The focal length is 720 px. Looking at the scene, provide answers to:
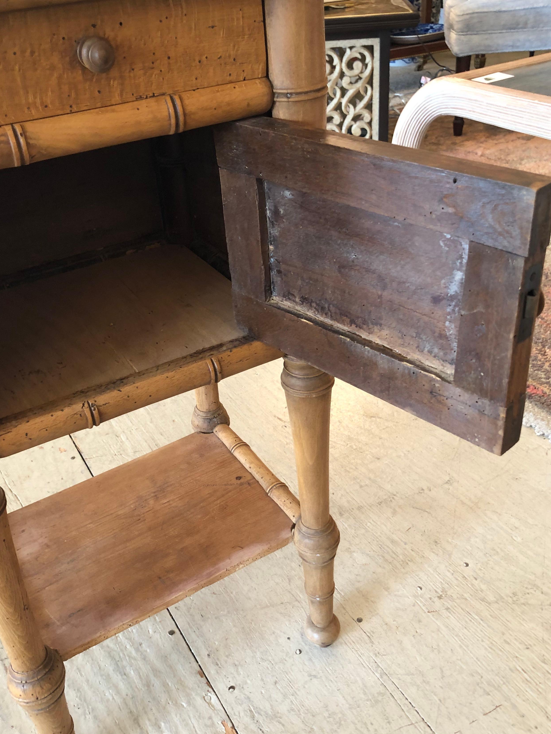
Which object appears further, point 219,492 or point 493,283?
point 219,492

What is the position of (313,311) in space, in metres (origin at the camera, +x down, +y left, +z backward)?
(-0.04, -0.03, -0.56)

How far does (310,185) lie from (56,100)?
182mm

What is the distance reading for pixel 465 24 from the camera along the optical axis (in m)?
2.49

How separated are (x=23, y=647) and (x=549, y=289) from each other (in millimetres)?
1242

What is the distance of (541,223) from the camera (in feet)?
1.22

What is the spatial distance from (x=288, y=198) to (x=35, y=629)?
45 centimetres

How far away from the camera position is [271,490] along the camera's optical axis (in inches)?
35.0

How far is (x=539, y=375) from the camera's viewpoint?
1263 mm

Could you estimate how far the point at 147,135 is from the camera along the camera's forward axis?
0.52m

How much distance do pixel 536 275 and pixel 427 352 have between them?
10 cm

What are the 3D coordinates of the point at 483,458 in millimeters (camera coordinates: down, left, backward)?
(141, -321, -1113)

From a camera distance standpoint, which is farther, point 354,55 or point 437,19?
point 437,19

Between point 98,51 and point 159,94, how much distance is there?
61 mm

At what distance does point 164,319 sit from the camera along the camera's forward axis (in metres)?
0.72

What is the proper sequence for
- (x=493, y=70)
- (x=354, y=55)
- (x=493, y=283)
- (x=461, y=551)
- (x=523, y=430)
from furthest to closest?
(x=354, y=55) → (x=493, y=70) → (x=523, y=430) → (x=461, y=551) → (x=493, y=283)

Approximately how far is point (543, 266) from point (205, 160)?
1.60 feet

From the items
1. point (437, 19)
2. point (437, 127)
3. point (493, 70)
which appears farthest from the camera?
point (437, 19)

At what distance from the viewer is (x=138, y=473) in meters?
0.96

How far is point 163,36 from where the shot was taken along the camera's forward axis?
510 millimetres

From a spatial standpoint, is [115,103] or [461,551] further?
[461,551]

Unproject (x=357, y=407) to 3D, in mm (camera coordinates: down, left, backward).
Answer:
(70, -140, -1234)

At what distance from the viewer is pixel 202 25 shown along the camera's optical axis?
1.72 feet
